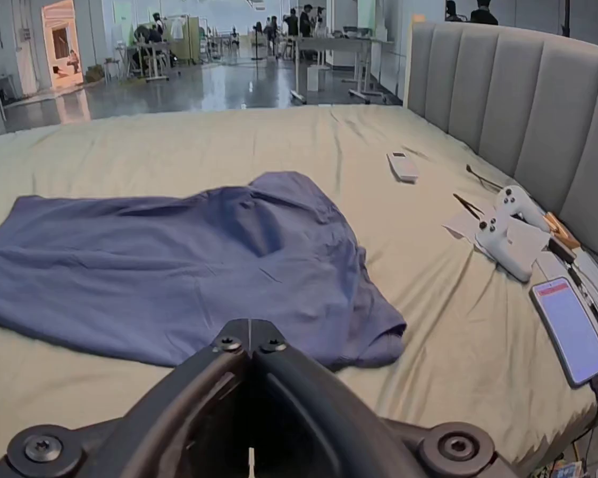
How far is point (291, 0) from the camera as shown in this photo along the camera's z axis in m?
5.534

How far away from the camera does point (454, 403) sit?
0.816 feet

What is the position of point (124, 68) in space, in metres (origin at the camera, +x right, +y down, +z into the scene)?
(-3.710, -3.626, 5.001)

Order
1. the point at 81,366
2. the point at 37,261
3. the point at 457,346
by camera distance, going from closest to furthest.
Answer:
the point at 81,366
the point at 457,346
the point at 37,261

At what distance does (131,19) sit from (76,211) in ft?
24.990

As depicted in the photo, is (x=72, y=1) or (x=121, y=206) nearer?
(x=121, y=206)

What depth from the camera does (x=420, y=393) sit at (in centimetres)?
26.0

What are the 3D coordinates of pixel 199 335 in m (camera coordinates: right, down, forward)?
(-0.101, 0.105, 0.299)

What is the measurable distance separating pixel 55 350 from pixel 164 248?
20.7cm

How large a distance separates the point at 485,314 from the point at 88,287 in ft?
1.656

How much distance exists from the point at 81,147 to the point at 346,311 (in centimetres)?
85.5

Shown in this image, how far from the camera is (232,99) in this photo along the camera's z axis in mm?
3327

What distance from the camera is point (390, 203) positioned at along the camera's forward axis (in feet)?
1.722

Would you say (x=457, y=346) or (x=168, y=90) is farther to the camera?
(x=168, y=90)

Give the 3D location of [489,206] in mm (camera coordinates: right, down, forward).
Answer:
(380, -49, 526)

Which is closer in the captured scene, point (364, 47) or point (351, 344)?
point (351, 344)

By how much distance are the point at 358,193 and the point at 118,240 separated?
16.51 inches

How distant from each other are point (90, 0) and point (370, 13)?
19.864 ft

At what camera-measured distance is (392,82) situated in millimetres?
3441

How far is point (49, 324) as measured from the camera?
0.265 metres

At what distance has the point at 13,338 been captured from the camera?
23.8cm

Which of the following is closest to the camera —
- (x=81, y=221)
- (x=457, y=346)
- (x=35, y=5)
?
(x=457, y=346)

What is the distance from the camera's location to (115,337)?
27.7 centimetres
